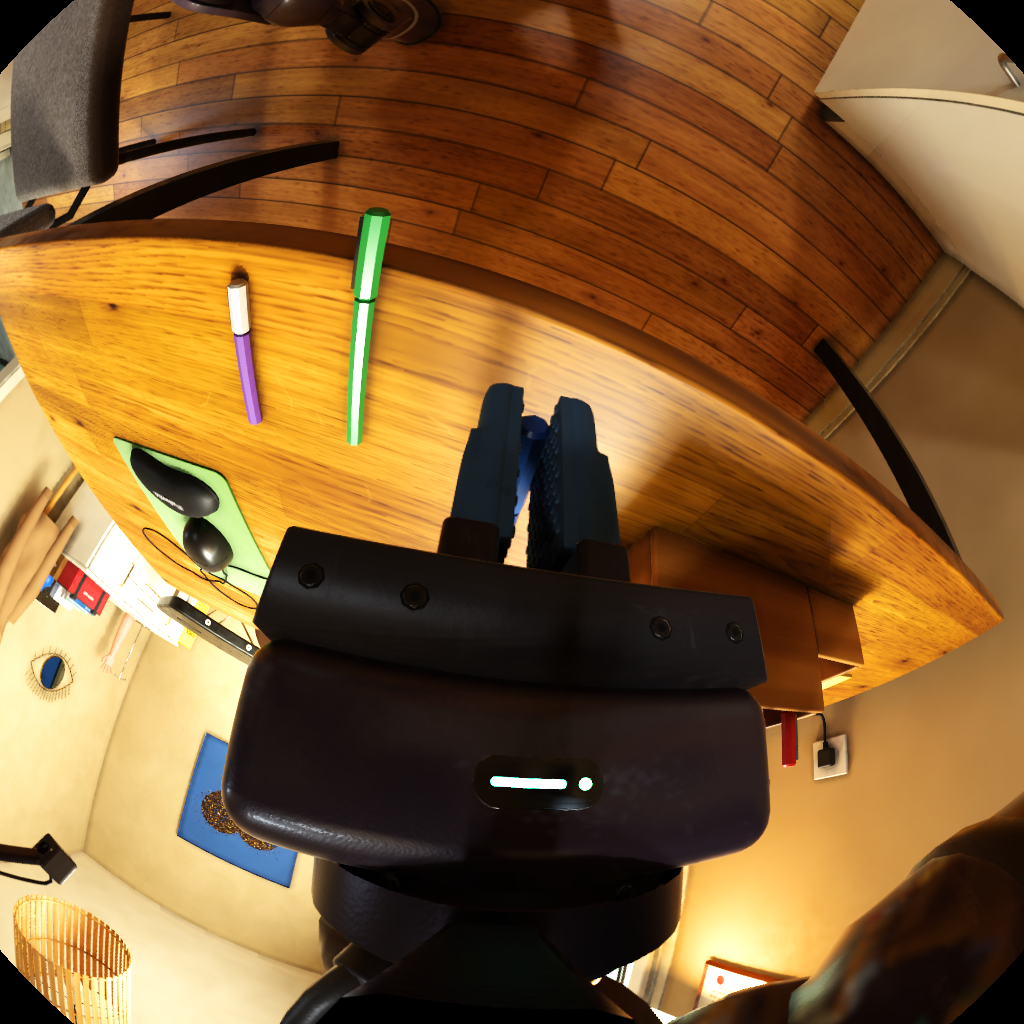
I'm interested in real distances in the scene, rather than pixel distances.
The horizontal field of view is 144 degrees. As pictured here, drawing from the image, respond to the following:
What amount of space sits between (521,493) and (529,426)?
0.090 feet

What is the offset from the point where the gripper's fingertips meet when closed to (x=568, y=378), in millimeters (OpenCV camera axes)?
(20, -36, 47)

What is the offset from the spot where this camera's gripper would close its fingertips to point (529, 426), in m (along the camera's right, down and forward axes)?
(0.000, -0.001, -0.013)

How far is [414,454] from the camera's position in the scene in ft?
0.76

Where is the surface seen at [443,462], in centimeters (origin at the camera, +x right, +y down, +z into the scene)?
(-4.0, -2.9, 23.4)

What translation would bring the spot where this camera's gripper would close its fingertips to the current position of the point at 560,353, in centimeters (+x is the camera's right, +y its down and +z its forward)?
(1.6, -4.4, 3.7)

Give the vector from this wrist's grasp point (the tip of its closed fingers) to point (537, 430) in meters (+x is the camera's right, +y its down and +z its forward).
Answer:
(0.002, 0.001, -0.013)

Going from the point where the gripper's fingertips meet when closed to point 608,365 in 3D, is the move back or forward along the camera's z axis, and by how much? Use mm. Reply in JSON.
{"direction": "forward", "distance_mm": 37}

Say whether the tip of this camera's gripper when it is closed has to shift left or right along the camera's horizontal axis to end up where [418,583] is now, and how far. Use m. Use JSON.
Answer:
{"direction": "left", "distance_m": 0.020}

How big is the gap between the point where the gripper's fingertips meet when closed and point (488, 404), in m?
0.03

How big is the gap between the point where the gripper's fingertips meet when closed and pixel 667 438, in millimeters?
96

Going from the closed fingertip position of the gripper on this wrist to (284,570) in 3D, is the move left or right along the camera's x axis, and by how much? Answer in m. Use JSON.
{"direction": "left", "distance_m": 0.043}

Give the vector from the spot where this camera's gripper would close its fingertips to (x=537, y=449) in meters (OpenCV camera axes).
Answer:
(0.002, 0.006, -0.009)

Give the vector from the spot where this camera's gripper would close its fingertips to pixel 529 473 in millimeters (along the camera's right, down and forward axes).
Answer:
(0, 12, -1)

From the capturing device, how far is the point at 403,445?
22.8cm

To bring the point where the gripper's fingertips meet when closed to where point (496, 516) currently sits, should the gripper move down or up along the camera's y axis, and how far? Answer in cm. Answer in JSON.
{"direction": "down", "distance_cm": 2.5}

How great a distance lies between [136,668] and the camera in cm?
235.8

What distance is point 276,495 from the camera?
297mm
